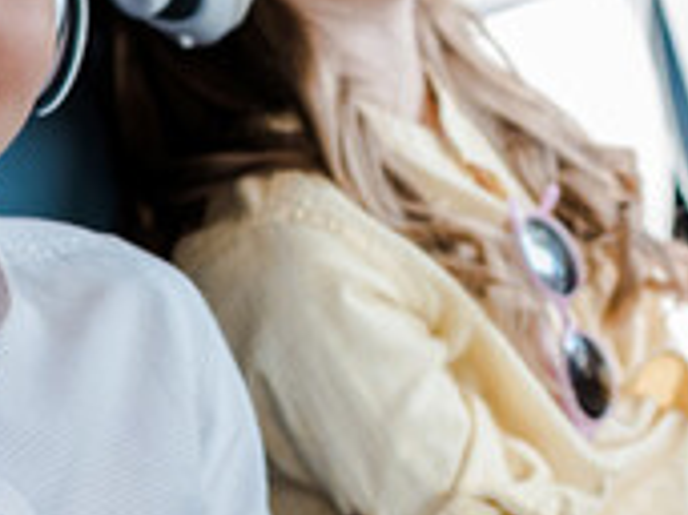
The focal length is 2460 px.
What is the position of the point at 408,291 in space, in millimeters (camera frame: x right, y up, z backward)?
(30, -16, -1170)

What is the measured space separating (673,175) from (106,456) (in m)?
0.45

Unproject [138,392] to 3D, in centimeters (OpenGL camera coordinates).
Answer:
(-9, -6, -107)

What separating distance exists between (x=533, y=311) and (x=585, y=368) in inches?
2.1

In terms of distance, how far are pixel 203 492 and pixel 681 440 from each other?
0.34m

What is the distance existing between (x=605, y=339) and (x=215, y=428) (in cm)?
28

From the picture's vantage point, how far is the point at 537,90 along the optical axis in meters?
1.29

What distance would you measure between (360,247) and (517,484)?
0.14 m

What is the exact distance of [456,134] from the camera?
1256 mm

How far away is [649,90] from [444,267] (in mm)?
223

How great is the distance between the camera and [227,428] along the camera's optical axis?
1101 millimetres

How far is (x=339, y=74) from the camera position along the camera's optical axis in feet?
3.96

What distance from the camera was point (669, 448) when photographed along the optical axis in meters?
1.31

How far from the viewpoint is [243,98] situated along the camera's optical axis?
1.19m

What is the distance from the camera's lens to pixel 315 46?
1.20 meters

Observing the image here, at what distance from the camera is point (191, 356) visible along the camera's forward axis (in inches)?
43.3

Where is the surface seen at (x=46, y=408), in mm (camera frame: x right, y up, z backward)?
(-126, -64, -1037)

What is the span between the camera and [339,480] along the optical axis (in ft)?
3.75
